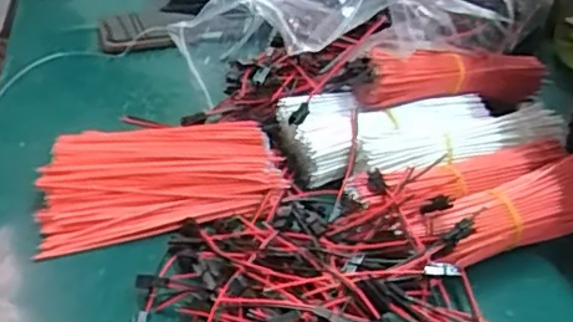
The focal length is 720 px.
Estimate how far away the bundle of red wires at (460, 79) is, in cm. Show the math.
Edge pixels: (355, 85), (542, 83)
Real size: about 13.5 cm
Size in pixels = sqrt((542 - 355)^2 + (85 - 83)^2) = 187 px
Depth = focal length * real size / size in pixels = 720 * 13.5 / 187 = 52.0 cm
